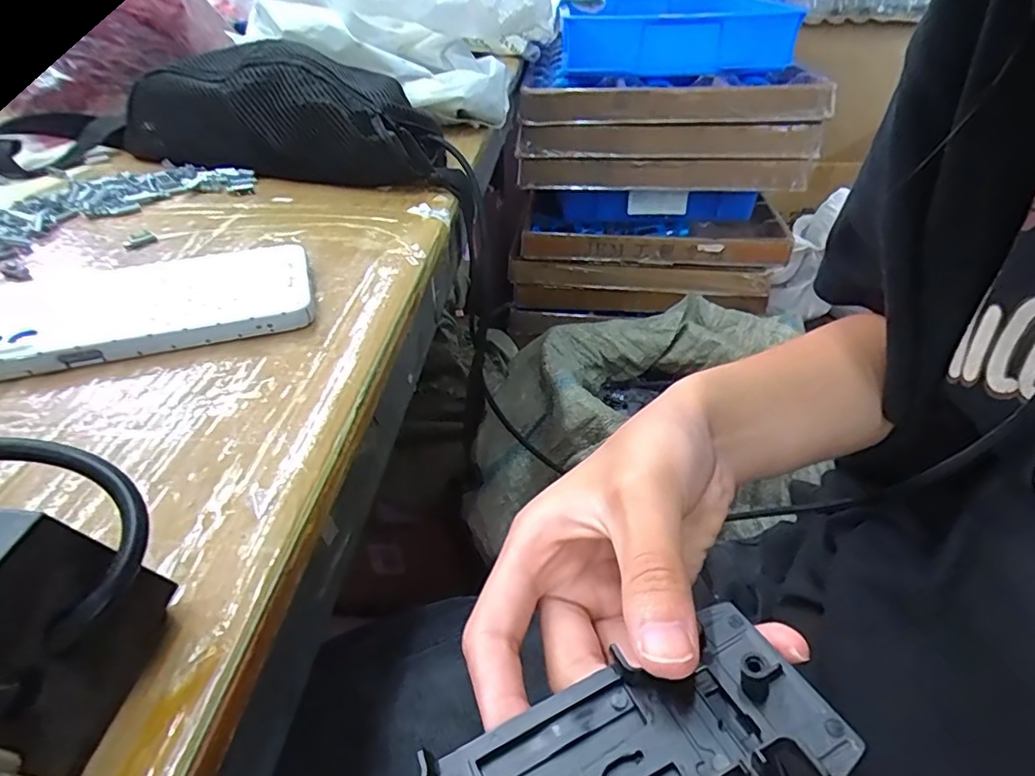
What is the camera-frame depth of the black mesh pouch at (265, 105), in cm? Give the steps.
Edge pixels: (129, 90), (442, 133)
Actual size across the view: about 26.6 cm
Size in the image = sqrt((442 - 129)^2 + (133 - 90)^2) = 316 px
Focal length: about 560 px
Depth = focal length * actual size / size in the image = 560 * 26.6 / 316 = 47.1 cm
